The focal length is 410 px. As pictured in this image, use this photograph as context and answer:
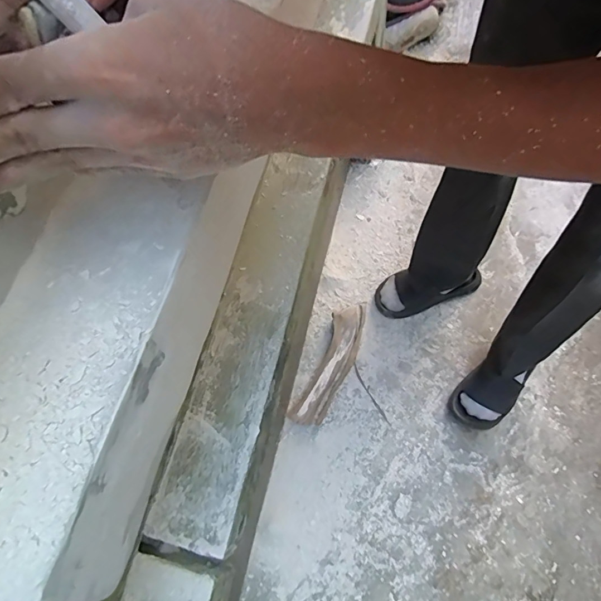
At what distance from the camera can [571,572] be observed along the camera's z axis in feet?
2.552

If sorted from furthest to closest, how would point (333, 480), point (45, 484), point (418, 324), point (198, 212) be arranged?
point (418, 324), point (333, 480), point (198, 212), point (45, 484)

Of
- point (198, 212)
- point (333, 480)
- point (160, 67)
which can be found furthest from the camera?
point (333, 480)

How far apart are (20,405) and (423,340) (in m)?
0.928

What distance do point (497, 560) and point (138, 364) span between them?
0.922 m

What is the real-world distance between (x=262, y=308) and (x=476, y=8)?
5.252 ft

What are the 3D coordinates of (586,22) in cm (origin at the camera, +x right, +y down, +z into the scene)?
(29.9, -28.7, 43.7)

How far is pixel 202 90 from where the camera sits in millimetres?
185

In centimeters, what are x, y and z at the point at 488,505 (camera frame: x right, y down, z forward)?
(41.2, 45.2, 85.6)

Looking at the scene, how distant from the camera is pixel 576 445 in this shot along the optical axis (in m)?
0.883

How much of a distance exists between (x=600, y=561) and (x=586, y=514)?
87 mm

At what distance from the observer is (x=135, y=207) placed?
10.71 inches

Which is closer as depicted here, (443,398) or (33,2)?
(33,2)

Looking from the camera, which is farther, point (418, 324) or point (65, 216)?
point (418, 324)

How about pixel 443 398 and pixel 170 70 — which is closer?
pixel 170 70

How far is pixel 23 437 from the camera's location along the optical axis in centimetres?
21.2

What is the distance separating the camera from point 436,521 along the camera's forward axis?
0.858 m

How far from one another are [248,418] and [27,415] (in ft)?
0.939

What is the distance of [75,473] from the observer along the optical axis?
0.200 metres

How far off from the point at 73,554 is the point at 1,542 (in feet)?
0.104

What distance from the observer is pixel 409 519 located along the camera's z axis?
2.828 ft

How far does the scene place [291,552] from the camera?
83.6 centimetres

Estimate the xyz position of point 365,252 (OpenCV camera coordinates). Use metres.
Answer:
(0.184, -0.128, 1.152)
